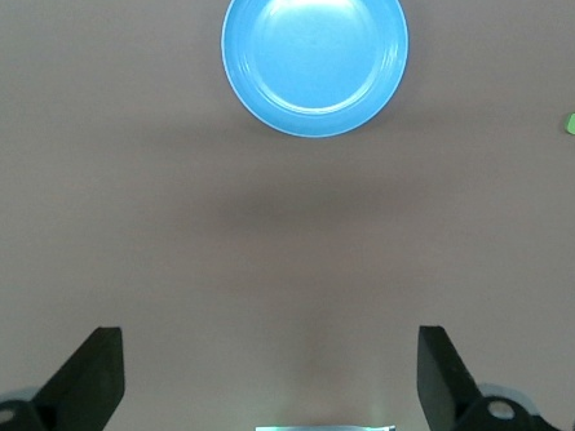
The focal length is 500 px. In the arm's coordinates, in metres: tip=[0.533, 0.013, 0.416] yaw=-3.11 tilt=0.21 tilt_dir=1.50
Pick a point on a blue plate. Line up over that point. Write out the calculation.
Blue plate: pixel (315, 36)
Where the gripper would land: (301, 97)
Gap right in the image ≈ 0.017 m
Gap up in the image ≈ 0.065 m
Image right, in the arm's axes = (cos(yaw), sin(yaw)) = (cos(-3.11), sin(-3.11)) = (-1.000, -0.032)
Image up, in the arm's axes = (-sin(yaw), cos(yaw)) = (0.032, -1.000)
Move = gap right × image right + gap up × image up = 0.017 × (-1.000, -0.032) + 0.065 × (0.032, -1.000) = (-0.015, -0.066) m
New position = tip + move = (0.533, 0.013) + (-0.015, -0.066) = (0.518, -0.053) m
Distance to move = √((-0.015)² + (-0.066)²) = 0.068 m
Lined up before the move (within 0.02 m)? 0.068 ≥ 0.02, so no
